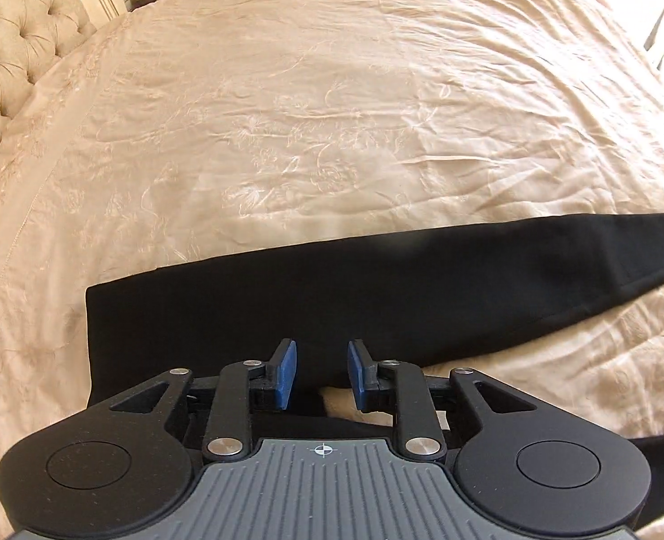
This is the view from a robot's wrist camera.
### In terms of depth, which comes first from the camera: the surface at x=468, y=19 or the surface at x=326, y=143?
surface at x=326, y=143

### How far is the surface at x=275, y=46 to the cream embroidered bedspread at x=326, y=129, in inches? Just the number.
12.5

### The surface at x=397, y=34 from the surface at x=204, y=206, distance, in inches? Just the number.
20.4

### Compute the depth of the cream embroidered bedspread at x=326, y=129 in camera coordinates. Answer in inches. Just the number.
16.6

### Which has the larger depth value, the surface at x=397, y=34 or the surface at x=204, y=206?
surface at x=397, y=34

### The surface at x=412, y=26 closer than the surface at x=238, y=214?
no

